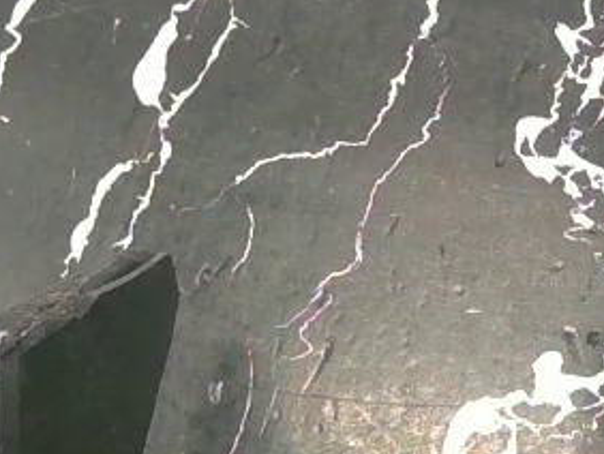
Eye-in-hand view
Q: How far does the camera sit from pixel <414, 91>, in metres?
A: 0.205 metres.
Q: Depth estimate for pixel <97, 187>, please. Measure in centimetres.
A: 21.2 centimetres.
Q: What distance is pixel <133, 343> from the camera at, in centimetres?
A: 13.3 centimetres.
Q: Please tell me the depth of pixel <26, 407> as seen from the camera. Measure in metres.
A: 0.100 metres.
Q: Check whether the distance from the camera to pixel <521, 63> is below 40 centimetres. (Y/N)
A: Y.
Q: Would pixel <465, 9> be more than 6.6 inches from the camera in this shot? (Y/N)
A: Y.
